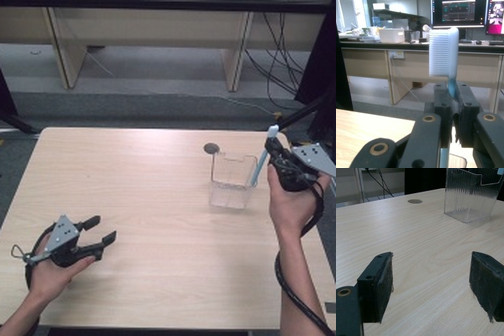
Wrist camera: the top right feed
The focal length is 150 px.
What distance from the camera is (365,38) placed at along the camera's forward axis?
68.94 inches

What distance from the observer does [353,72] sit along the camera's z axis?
193.0 cm

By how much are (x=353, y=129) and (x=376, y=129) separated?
6.8cm

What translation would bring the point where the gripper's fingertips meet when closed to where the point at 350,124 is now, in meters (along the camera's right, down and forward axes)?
(-0.236, 0.119, 0.386)

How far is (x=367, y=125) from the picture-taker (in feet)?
1.60

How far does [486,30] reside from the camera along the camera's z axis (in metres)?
1.55

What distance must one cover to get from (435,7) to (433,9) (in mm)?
33

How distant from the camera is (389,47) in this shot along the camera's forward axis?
120.8 centimetres

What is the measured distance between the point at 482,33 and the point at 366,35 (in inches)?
54.76

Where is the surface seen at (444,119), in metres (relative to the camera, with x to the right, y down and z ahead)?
(0.013, 0.019, 0.079)

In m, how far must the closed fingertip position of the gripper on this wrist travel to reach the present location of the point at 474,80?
1.49

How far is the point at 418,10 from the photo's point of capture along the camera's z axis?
400.5cm

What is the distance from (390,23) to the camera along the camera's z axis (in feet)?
14.12

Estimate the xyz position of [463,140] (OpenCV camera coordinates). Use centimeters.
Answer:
(2.3, 3.0, 7.9)

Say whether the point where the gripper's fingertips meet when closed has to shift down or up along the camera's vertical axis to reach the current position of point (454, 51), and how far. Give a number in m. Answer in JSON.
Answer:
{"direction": "up", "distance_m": 0.029}

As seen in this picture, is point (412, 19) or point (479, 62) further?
point (412, 19)

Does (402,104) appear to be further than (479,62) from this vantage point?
Yes

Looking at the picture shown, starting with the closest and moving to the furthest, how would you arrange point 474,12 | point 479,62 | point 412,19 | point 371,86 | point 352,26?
1. point 479,62
2. point 474,12
3. point 371,86
4. point 412,19
5. point 352,26

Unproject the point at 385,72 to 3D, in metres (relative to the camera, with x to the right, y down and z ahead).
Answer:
(-0.386, -0.131, 1.770)

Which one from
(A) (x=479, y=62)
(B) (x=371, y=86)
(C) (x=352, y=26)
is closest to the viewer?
(A) (x=479, y=62)

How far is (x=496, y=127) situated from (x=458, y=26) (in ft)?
5.92

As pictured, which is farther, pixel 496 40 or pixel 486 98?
pixel 486 98

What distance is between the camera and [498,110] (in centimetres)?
163.7

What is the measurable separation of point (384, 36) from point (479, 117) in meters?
1.71

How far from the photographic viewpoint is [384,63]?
5.669 ft

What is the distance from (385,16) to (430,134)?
184.92 inches

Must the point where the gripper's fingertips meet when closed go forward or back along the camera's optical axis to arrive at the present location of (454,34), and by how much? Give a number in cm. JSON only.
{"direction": "back", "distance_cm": 2.0}
